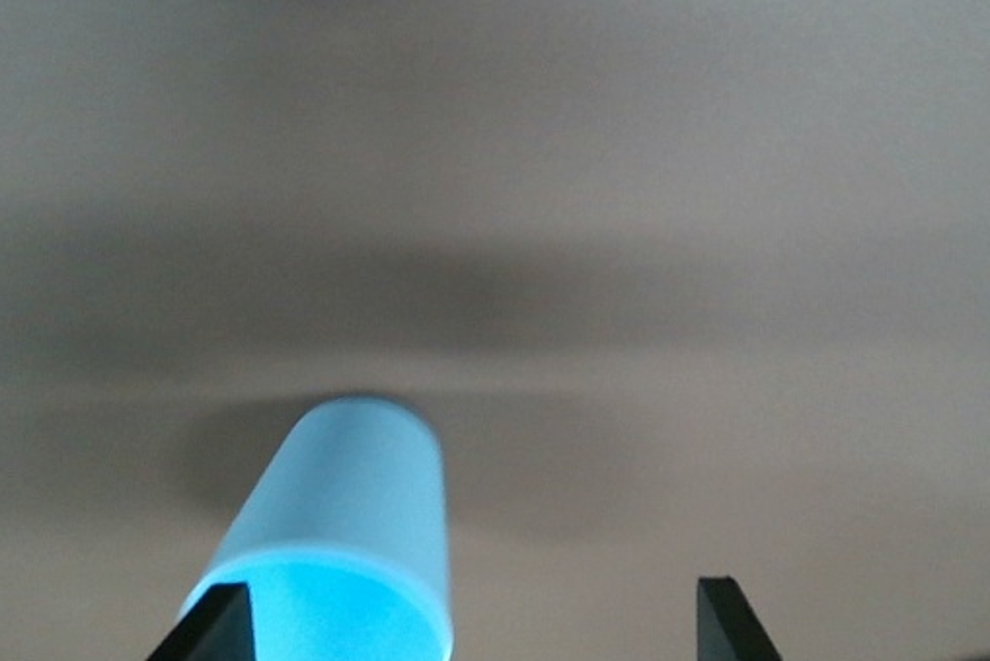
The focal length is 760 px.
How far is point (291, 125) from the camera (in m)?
0.22
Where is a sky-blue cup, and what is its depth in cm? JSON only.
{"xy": [338, 539], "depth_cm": 20.1}
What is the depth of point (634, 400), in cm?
27.5
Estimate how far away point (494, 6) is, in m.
0.21
